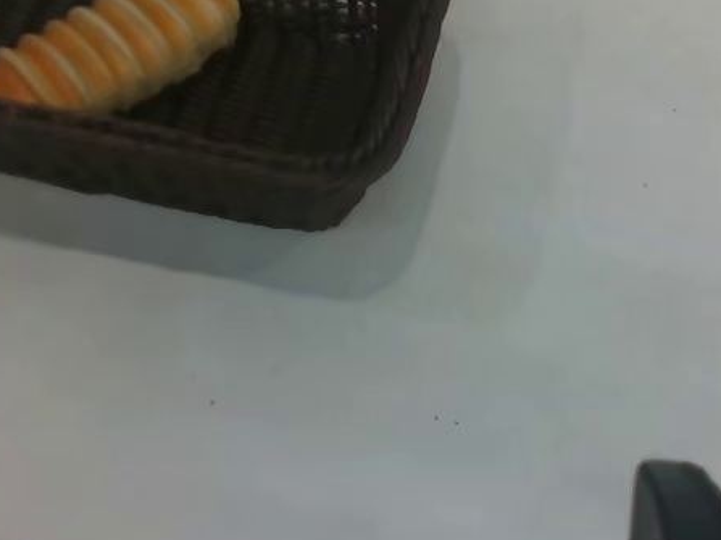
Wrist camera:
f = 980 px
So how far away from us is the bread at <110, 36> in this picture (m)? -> Approx. 0.499 metres.
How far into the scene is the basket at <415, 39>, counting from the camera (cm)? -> Approx. 46.1 centimetres.
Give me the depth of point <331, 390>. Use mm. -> Approx. 467 millimetres.
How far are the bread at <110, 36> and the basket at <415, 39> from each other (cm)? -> Approx. 15.6 centimetres.
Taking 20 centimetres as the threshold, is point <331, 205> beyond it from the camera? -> Yep.
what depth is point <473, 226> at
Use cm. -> Approx. 51.5 centimetres.
